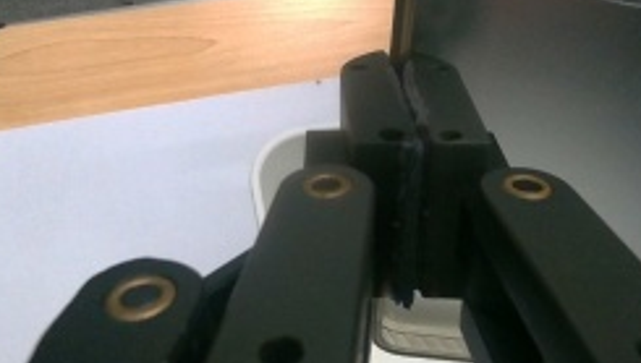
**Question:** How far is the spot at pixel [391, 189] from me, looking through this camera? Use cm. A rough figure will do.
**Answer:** Approx. 9 cm

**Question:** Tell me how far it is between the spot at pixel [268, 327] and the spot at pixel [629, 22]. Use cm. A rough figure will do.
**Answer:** Approx. 10 cm

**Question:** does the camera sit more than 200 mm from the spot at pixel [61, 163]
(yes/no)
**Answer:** Yes

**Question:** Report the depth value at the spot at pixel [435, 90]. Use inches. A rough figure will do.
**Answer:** Approx. 4 in

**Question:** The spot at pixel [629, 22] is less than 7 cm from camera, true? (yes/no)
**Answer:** No

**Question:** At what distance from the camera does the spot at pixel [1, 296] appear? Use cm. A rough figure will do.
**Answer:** Approx. 27 cm

